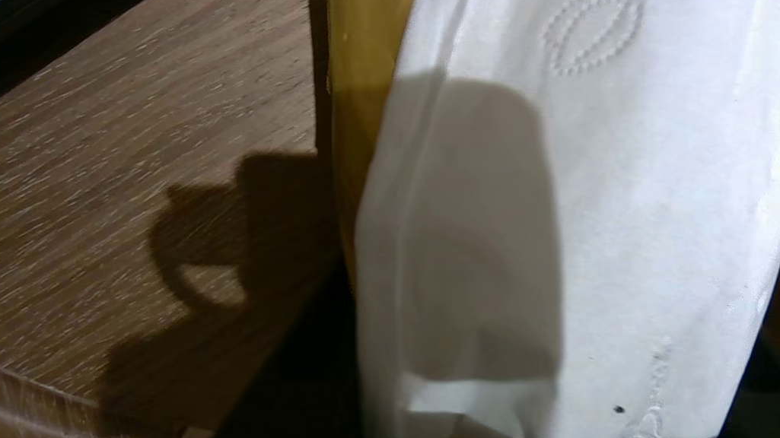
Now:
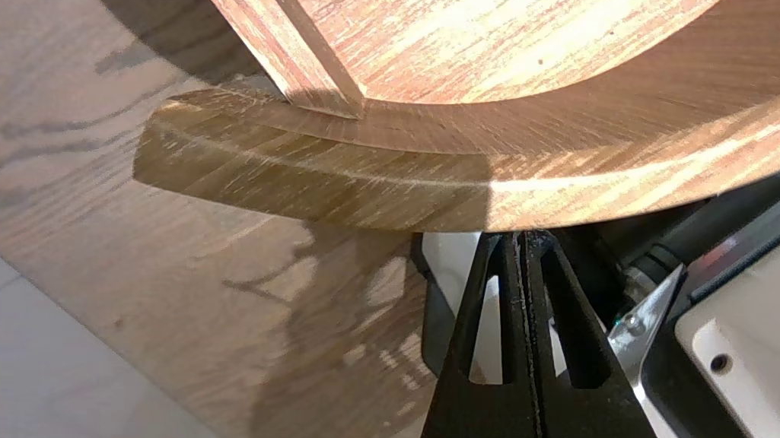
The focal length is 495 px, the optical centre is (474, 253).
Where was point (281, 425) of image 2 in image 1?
out of view
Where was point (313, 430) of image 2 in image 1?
out of view
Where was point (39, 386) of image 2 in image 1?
out of view
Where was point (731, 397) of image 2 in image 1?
out of view
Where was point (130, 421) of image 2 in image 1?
out of view
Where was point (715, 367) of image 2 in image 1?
out of view
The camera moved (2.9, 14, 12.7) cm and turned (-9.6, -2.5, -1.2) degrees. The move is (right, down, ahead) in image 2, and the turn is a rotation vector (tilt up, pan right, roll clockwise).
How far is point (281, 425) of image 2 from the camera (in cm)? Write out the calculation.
Same point in image 1: out of view, so can't triangulate
Depth ~ 82.0 cm
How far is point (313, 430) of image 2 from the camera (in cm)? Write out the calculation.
Same point in image 1: out of view, so can't triangulate
Depth ~ 83.4 cm
